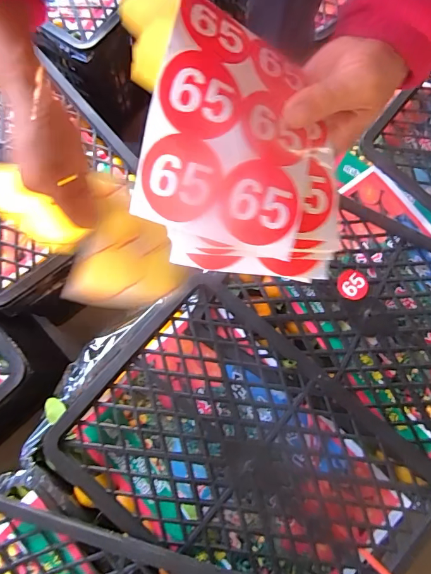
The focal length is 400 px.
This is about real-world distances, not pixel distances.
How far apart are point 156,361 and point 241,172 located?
460mm

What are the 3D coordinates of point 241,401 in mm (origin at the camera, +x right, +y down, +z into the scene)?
(40, 177, 627)

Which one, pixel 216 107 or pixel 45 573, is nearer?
pixel 216 107

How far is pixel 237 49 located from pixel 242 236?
0.122 m

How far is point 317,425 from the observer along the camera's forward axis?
0.617 metres

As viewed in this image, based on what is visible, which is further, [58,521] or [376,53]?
[58,521]

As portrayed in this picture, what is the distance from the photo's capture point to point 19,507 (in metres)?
0.587

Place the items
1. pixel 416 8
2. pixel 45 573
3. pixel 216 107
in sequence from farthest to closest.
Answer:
pixel 45 573
pixel 416 8
pixel 216 107

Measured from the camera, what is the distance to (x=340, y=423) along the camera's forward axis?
0.625 m

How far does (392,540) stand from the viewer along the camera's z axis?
59.9cm

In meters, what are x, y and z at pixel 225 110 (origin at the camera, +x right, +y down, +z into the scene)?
(0.006, -0.107, 0.233)

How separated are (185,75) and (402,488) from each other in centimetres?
63.9

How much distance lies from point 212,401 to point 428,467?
33.9 centimetres

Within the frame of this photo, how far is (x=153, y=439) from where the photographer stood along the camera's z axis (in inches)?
24.65

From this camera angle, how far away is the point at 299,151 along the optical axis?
253 millimetres

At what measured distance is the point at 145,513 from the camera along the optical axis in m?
0.594

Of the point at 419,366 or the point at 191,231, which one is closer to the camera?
the point at 191,231

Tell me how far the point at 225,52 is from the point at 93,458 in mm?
551

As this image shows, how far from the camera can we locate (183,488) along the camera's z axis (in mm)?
592

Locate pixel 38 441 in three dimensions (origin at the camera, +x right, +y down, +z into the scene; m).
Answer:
(-0.280, 0.244, 0.637)

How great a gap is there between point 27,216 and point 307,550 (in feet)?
1.959

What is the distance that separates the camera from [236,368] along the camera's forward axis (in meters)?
0.635

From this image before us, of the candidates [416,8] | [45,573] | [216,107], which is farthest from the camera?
[45,573]
